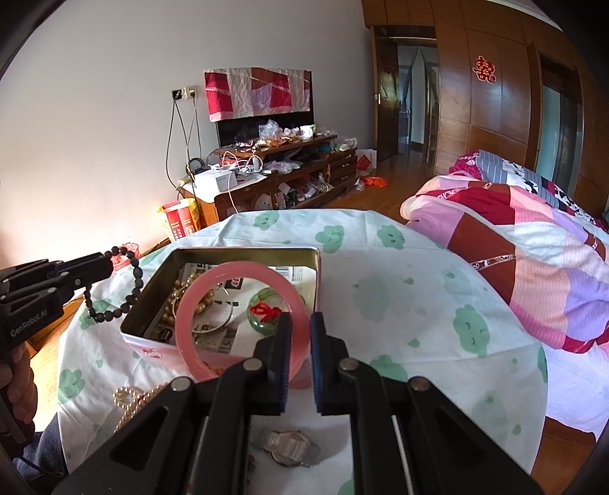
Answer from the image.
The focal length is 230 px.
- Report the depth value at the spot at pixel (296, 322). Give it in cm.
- About 11.7 cm.
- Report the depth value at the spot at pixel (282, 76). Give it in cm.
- About 132.5 cm.
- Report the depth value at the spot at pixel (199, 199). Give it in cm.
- About 124.1 cm.
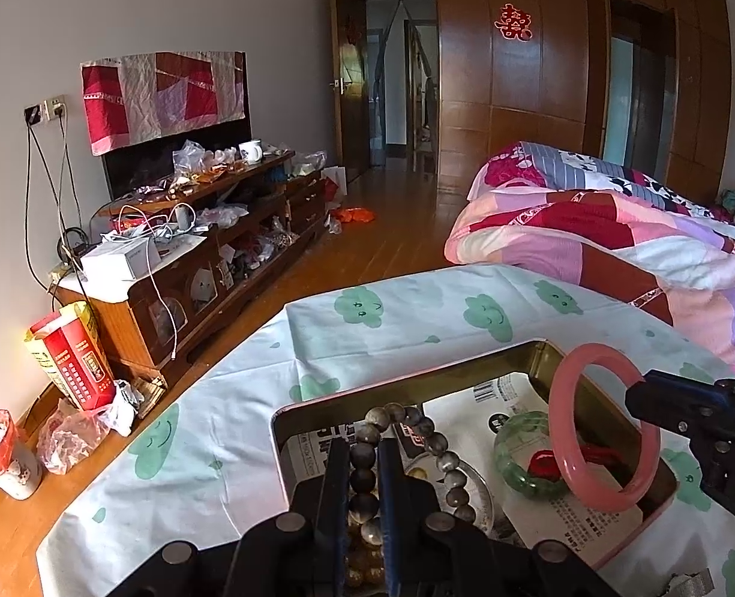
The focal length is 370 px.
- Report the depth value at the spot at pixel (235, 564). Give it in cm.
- About 5.3 cm.
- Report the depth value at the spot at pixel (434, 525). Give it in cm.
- About 6.8 cm.
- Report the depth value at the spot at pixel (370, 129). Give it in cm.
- About 376.0 cm.
